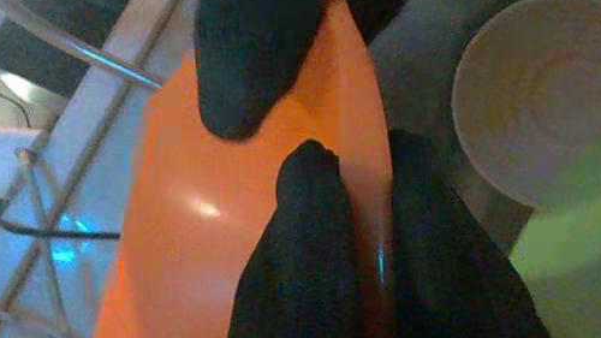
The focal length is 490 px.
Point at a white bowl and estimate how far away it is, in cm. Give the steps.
Pixel: (565, 71)
Endpoints: (507, 9), (593, 142)
Size in the image = √((593 − 507)² + (142 − 9)²) = 158 px
Actual size ≈ 12.9 cm
Distance from the camera = focal length × actual size ÷ size in the image = 490 × 12.9 ÷ 158 = 40.0 cm
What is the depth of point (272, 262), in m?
0.067
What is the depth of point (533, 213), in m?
0.398
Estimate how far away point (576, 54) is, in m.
0.389
